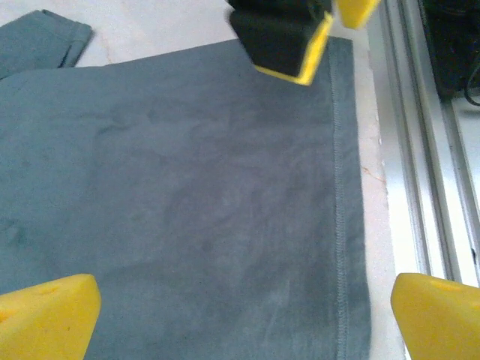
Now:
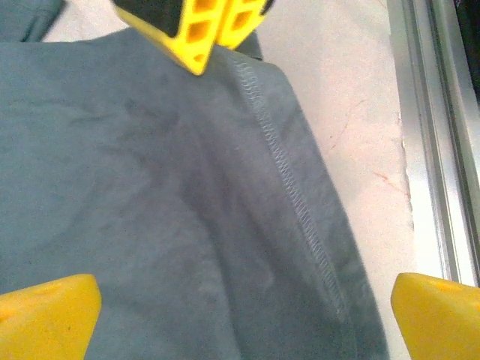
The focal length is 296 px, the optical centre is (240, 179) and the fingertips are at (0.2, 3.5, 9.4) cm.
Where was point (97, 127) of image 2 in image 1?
[124, 134]
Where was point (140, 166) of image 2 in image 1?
[161, 166]
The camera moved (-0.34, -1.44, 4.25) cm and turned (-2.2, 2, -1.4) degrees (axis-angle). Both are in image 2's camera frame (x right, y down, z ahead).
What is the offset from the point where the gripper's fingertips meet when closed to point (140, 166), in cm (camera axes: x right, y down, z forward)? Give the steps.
Match in image 1: (161, 166)
Lens distortion: small
Without the rotation = (161, 166) rotated by (2.2, -2, 1.4) degrees = (150, 152)
Disparity in y = 152 − 166 = -14 px
Pixels from centre = 152 − 179 = -27 px
Depth = (focal length × move down − pixels from centre × move ahead) / disparity = (296 × (-1.44) − (-27) × 4.25) / (-14) = (-426.24 − (-114.75)) / (-14) = -311.49 / (-14) = 22.2 cm
Right of the camera = (x − centre x) × depth / focal length = (140 − 240) × 22.2 / 296 = -7.5 cm
Down from the camera = (y − centre y) × depth / focal length = (166 − 179) × 22.2 / 296 = -1.0 cm
Offset = (right, down, depth) − fingertips = (-7.5, -1.0, 22.2) − (0.2, 3.5, 9.4) = (-7.7, -4.5, 12.8) cm
Is that point where the fingertips would close? no
